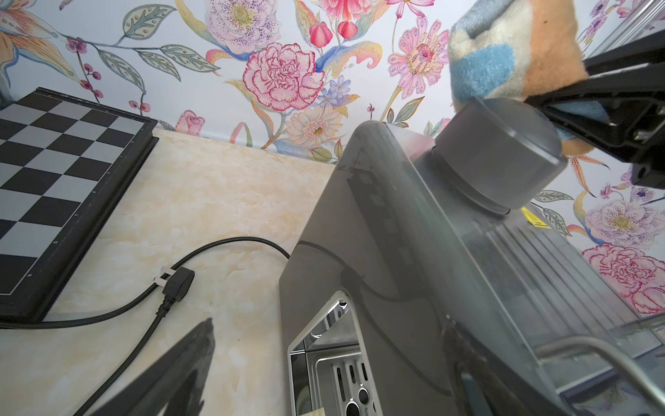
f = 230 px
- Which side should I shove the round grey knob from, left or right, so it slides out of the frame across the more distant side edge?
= right
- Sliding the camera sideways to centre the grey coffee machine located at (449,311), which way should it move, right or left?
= right
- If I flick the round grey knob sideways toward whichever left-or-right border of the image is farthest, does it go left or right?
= left
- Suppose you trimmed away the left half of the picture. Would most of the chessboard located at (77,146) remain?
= no
